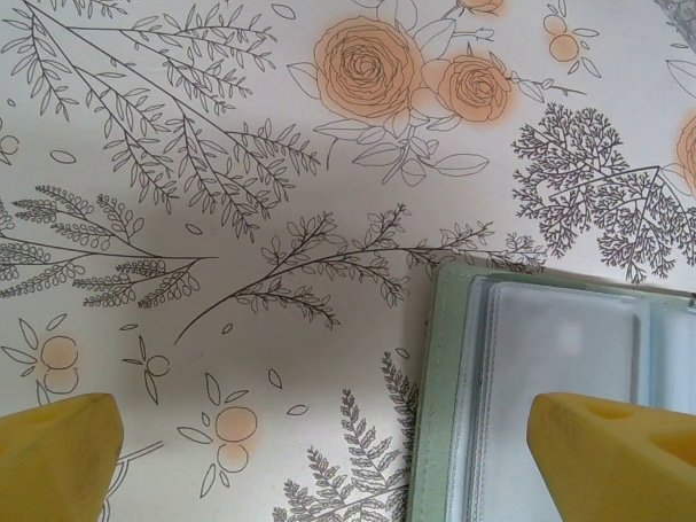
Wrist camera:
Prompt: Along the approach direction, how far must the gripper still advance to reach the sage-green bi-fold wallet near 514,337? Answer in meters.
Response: About 0.048 meters.

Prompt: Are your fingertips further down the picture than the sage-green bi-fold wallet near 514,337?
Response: Yes.

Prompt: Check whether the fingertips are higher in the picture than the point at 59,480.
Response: Yes.

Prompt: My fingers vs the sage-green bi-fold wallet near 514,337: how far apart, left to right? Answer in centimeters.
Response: Right by 5.7 centimeters.

